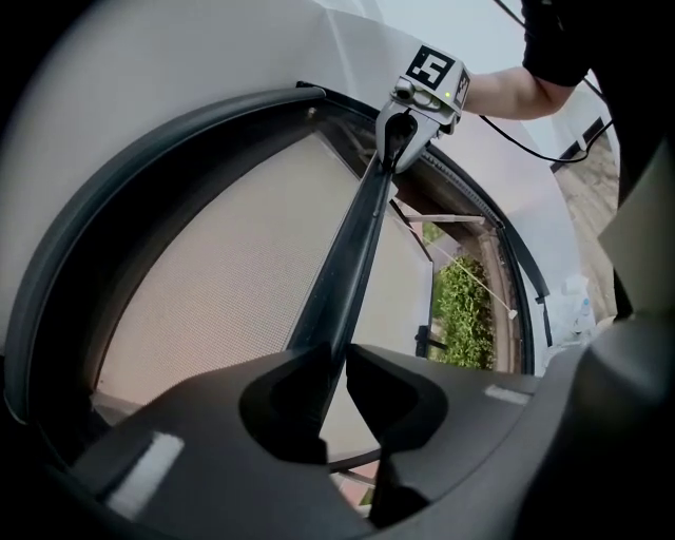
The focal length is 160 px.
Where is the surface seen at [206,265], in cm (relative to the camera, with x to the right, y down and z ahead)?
(-19.5, -0.4, 19.8)

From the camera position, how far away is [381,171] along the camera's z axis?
21.7cm

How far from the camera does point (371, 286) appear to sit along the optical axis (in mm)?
427

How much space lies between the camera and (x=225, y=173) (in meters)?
0.21

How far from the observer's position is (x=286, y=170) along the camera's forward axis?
12.88 inches

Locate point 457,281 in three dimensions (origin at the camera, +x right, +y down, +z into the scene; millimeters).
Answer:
(3122, 347, 3570)

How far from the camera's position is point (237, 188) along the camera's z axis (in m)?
0.25

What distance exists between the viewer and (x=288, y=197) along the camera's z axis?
12.46 inches

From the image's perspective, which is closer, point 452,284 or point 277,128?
point 277,128

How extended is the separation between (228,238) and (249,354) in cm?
18.7

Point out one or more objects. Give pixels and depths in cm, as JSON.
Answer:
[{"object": "bar", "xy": [352, 252], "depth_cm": 13.3}]

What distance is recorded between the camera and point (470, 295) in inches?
130.51

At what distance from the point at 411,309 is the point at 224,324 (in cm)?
57.0

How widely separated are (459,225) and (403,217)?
258 millimetres

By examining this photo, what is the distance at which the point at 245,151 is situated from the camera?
0.22 metres

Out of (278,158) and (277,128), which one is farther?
(278,158)

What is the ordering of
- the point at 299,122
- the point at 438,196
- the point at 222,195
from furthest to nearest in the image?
the point at 438,196
the point at 299,122
the point at 222,195

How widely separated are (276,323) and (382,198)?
0.804 feet
